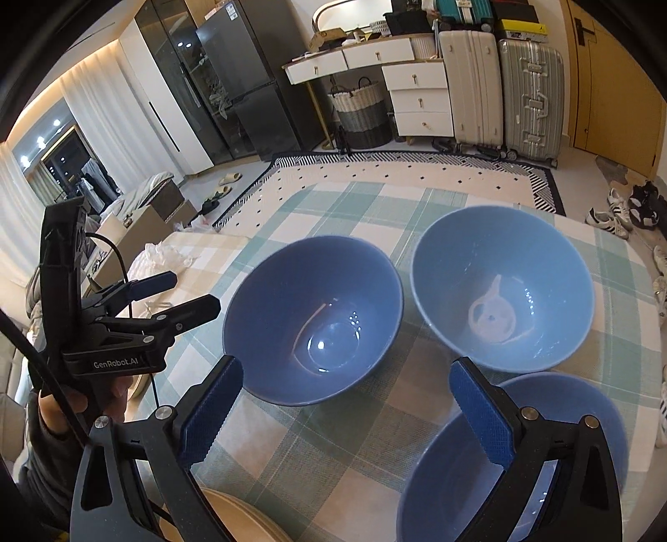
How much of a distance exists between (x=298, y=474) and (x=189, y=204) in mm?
1943

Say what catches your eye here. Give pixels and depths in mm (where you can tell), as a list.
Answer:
- lighter bowl (500, 287): 265 mm
- beige plate (234, 517)
- dark blue bowl (313, 325): 314 mm

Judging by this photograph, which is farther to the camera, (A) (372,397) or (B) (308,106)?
(B) (308,106)

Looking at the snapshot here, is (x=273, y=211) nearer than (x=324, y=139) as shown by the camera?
Yes

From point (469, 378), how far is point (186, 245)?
3.044 ft

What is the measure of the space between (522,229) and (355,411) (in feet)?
0.891

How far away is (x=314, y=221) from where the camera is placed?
0.455 m

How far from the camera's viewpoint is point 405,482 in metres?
0.196

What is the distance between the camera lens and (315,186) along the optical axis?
53.5cm

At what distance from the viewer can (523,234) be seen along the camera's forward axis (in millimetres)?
232

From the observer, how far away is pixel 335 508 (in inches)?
7.67

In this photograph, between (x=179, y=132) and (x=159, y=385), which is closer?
(x=159, y=385)

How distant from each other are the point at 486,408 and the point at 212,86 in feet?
9.950

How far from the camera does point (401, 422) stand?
0.232 m

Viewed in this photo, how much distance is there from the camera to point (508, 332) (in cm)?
24.2

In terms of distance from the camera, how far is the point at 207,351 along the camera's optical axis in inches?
13.72

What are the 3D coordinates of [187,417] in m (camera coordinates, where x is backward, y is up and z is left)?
(-0.064, -0.042, 0.052)

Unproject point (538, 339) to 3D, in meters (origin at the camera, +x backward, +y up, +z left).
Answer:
(-0.207, -0.054, -0.200)
